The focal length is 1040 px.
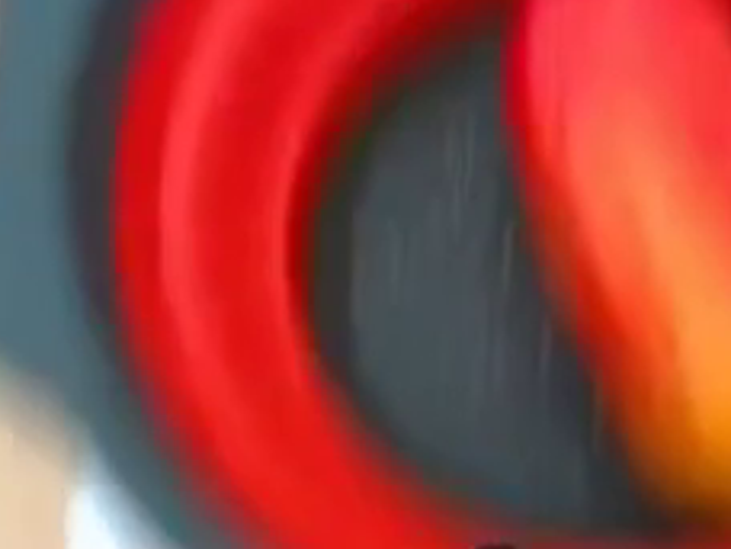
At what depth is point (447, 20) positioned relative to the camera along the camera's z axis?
0.766 ft

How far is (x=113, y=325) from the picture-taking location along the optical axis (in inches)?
6.63

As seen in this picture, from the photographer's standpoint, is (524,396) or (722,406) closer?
(722,406)

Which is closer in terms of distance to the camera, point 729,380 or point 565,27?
point 729,380

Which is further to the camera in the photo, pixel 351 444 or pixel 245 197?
pixel 245 197

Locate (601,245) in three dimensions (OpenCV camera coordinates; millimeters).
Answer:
(45, -6, 198)

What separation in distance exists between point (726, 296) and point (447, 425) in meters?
0.063

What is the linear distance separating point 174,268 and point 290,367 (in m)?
0.025

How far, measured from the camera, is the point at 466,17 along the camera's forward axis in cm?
23.5

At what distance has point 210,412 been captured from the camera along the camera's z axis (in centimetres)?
17.4

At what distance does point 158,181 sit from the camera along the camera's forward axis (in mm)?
192

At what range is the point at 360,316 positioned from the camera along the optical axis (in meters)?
0.223

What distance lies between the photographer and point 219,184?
8.07 inches

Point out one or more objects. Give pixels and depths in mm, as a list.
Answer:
- larger red-orange oblong fruit (678, 219): 193 mm

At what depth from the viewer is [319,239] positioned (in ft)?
0.724

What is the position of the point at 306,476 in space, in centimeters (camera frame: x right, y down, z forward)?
(-0.9, 3.3, 17.6)

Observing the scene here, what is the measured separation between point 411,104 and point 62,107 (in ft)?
0.265

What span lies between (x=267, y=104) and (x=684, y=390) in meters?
0.098
